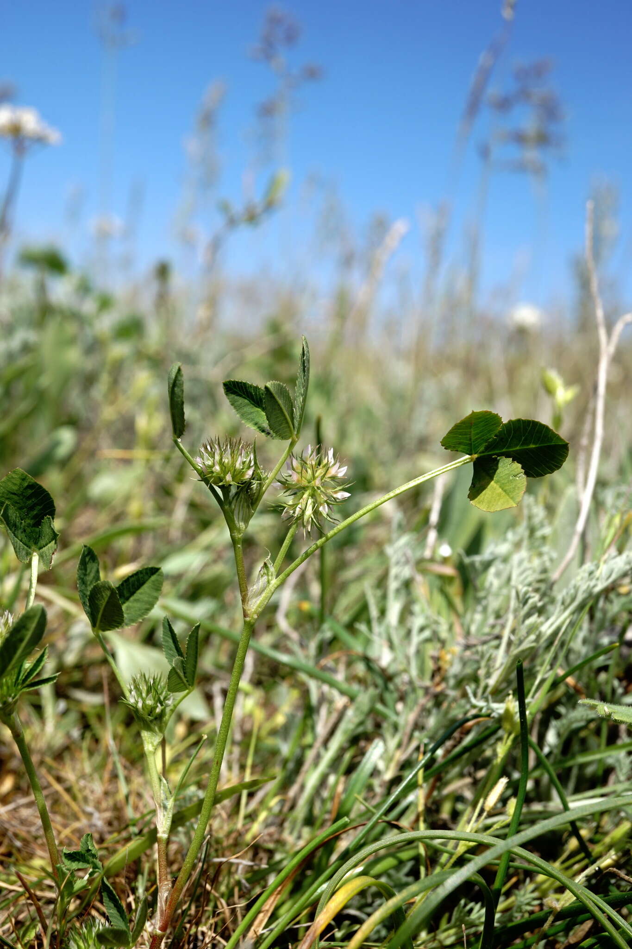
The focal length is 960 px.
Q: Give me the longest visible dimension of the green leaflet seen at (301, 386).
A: Approximately 1.4 centimetres.
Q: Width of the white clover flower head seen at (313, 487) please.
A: Somewhere near 1.1 centimetres.
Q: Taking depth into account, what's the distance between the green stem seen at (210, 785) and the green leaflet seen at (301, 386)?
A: Best guess: 6.0 centimetres.
